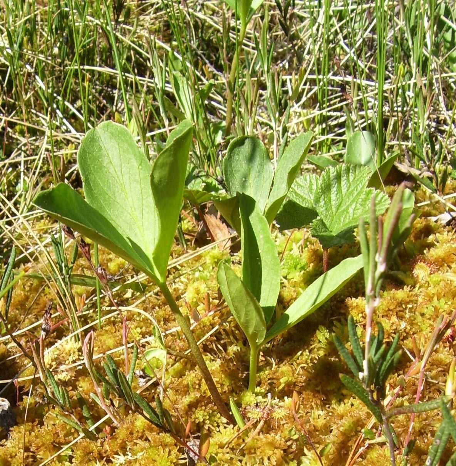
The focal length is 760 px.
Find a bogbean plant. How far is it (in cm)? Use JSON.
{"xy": [131, 209], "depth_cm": 31.1}
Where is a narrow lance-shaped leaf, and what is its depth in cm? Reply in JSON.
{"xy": [170, 192], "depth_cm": 28.1}
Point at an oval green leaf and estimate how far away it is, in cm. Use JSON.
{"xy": [316, 295], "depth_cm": 31.4}
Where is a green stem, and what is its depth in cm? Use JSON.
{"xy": [195, 352], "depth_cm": 31.0}
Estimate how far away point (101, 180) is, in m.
0.311
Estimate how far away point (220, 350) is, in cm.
37.4
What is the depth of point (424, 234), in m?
0.430
